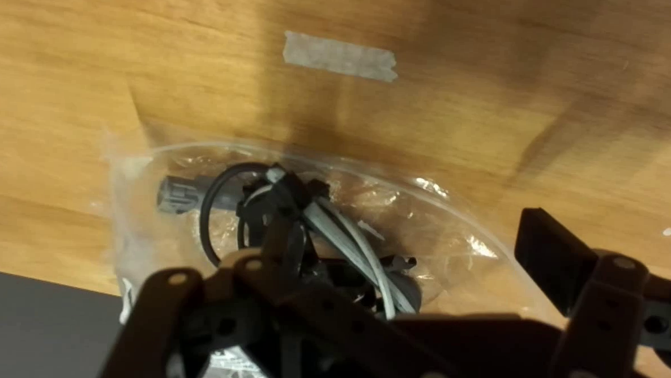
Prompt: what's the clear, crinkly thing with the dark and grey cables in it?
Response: It's a clear plastic bag.

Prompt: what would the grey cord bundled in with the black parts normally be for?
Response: A cable like that normally carries power or signals between devices.

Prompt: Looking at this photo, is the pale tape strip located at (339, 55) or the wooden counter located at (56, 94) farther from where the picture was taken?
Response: wooden counter

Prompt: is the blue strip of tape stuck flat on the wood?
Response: The tape is whitish, not blue.

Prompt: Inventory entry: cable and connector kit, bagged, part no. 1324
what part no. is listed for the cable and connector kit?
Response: Part no. 1324

